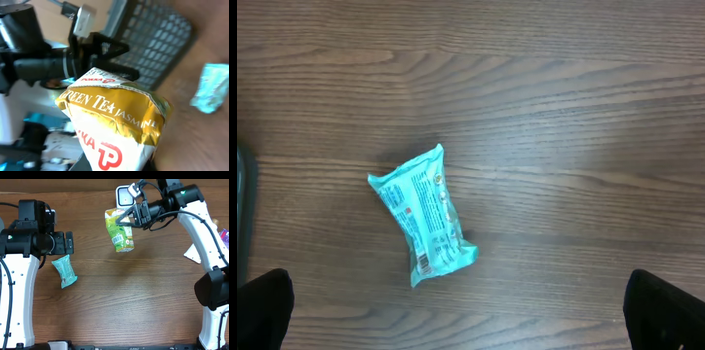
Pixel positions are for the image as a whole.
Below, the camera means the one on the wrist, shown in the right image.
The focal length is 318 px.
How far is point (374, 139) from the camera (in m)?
0.35
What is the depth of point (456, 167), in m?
0.34
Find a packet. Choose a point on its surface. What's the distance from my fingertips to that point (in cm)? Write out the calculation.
Where the fingertips would meet: at (450, 288), depth ≈ 9.5 cm
Packet: at (423, 214), depth ≈ 31.4 cm
Ahead = object depth - fingertip depth = 31.4 - 9.5 = 21.9 cm
Right of the fingertips ≈ -2.8 cm
Down from the fingertips ≈ 0.4 cm
Straight-line distance = sqrt(ahead^2 + right^2 + down^2) = sqrt(21.9^2 + (-2.8)^2 + 0.4^2) = 22.1 cm
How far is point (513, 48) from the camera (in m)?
0.34
